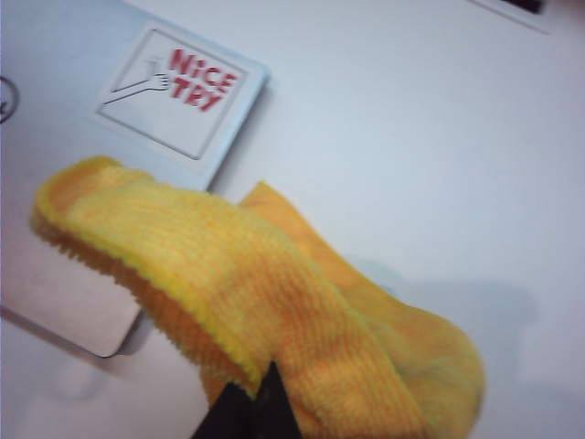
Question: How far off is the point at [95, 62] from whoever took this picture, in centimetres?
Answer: about 29.7 centimetres

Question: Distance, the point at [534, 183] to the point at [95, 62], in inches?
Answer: about 13.0 inches

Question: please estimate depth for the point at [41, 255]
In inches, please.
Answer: about 10.4 inches

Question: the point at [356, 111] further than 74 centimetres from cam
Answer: no

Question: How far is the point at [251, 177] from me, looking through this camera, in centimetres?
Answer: about 30.4 centimetres

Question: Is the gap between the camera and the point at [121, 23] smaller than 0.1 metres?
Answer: no

